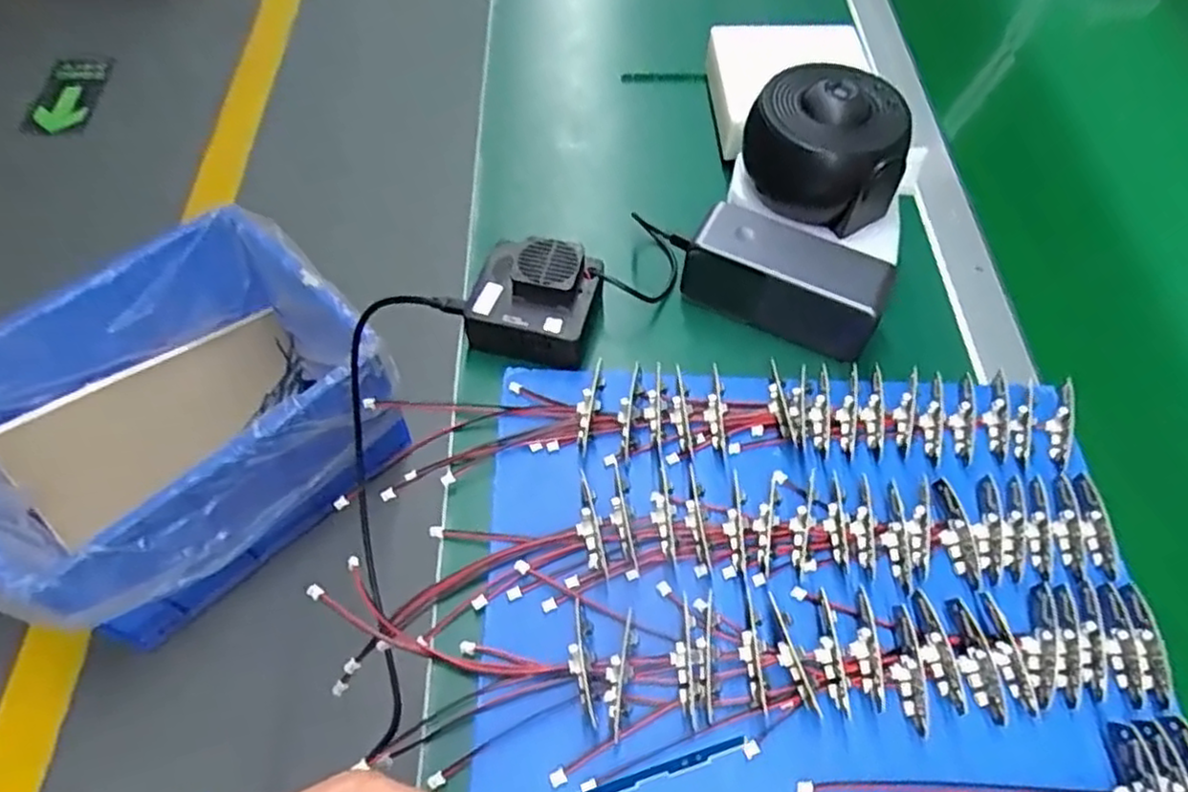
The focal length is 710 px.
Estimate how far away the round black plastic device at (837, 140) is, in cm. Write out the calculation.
Opposite edges: (835, 64), (836, 236)
Actual span ≈ 12.0 cm
Span in pixels = √((836 - 835)² + (236 - 64)²) = 172 px
Depth = focal length × actual span / span in pixels = 710 × 12.0 / 172 = 49.5 cm
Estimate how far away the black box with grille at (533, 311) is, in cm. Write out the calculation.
Opposite edges: (472, 287), (595, 314)
Actual span ≈ 8.1 cm
Span in pixels = √((595 - 472)² + (314 - 287)²) = 126 px
Depth = focal length × actual span / span in pixels = 710 × 8.1 / 126 = 45.6 cm
